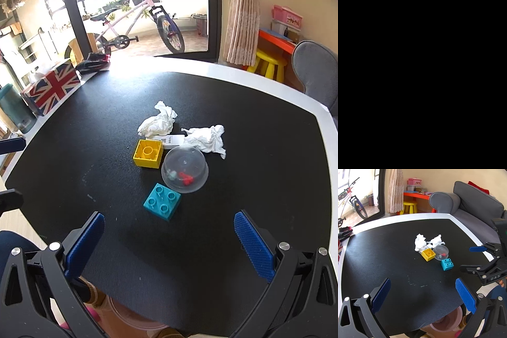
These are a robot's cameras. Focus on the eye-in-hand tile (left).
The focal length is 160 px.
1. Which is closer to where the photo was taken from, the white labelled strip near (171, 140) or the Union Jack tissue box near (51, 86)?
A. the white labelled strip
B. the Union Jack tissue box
A. the white labelled strip
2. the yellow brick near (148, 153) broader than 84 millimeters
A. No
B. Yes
A. No
